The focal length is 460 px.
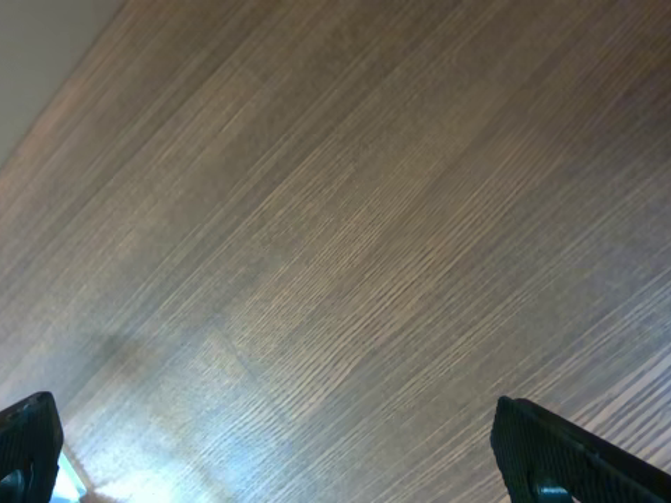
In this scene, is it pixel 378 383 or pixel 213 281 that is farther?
pixel 213 281

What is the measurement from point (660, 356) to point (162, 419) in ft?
1.158

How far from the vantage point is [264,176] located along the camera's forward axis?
369 mm

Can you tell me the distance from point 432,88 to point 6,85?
38.5 centimetres

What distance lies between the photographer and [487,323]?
1.042 feet

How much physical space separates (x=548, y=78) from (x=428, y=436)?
0.261 meters

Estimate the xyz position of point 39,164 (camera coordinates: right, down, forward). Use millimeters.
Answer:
(-299, -89, 427)

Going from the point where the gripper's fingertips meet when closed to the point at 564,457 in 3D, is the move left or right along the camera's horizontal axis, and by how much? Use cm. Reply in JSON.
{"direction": "right", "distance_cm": 4.7}

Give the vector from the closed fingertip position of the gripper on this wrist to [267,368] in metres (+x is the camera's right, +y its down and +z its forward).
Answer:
(-0.043, 0.056, 0.253)

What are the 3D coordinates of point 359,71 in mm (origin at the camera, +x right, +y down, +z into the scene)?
(19, -143, 362)

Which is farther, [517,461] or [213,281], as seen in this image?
[213,281]

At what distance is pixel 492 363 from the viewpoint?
314mm

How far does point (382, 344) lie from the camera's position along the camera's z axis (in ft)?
1.086

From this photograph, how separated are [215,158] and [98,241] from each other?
0.451ft

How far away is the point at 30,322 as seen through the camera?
40.6 centimetres

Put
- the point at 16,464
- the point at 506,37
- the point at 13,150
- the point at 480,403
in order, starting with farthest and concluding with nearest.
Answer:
the point at 13,150, the point at 506,37, the point at 480,403, the point at 16,464

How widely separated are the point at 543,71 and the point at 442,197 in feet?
0.363

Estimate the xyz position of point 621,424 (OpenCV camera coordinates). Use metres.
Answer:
(0.173, 0.105, 0.294)

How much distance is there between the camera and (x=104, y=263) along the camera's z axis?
0.395 m

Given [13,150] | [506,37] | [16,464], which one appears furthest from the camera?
[13,150]

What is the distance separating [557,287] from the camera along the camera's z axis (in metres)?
0.311

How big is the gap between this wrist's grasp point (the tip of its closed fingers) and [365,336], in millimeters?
244

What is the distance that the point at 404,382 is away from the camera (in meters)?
0.325

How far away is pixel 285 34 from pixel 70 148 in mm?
237

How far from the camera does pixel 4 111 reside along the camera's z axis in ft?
1.332

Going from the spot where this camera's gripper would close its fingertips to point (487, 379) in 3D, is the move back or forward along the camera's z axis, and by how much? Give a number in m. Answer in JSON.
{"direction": "forward", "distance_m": 0.219}

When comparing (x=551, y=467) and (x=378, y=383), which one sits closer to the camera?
(x=551, y=467)
